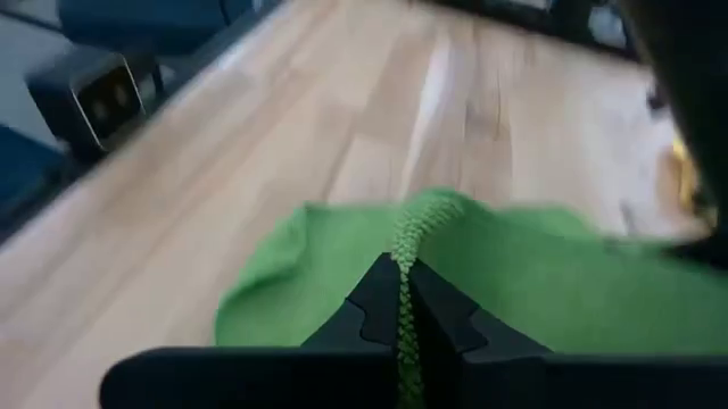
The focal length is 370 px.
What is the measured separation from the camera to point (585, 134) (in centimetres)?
36.1

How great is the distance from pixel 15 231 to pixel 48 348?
7.3 cm

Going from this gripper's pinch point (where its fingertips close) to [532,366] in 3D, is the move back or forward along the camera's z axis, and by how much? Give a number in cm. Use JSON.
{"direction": "back", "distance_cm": 7.0}

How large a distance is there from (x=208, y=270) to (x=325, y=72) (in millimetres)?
226

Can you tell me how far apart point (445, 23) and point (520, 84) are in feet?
0.482

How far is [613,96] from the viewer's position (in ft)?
1.417

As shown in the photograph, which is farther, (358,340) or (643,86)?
(643,86)

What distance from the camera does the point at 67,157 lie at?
21.9 centimetres

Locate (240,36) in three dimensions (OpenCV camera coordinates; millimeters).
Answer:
(-122, -167, 359)

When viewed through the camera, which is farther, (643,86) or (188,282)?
(643,86)

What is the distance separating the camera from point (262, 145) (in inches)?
10.39

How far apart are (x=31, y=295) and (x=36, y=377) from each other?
40mm

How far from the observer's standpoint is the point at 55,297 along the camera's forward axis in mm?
170

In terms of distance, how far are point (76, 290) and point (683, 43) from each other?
25.9 cm

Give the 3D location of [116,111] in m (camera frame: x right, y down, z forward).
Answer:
(-0.151, -0.058, 0.222)

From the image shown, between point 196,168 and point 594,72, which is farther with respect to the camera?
point 594,72

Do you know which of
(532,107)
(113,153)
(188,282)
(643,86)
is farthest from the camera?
(643,86)

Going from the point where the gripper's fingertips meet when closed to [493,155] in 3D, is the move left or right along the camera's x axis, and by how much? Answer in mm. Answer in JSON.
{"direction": "right", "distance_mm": 98}

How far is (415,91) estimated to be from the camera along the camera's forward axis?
1.159ft

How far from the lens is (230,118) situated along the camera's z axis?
277 millimetres

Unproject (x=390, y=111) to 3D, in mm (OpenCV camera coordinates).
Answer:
(23, -83, 324)

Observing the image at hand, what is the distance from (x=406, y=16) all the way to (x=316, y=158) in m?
0.311

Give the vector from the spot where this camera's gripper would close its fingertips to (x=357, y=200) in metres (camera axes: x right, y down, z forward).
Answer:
(-0.015, -0.022, 0.138)

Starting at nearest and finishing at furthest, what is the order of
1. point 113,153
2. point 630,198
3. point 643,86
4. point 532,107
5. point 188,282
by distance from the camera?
point 188,282 < point 113,153 < point 630,198 < point 532,107 < point 643,86

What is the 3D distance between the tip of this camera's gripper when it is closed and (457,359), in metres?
0.050

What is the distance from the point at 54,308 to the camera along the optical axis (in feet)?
0.547

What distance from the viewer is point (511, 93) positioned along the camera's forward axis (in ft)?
1.271
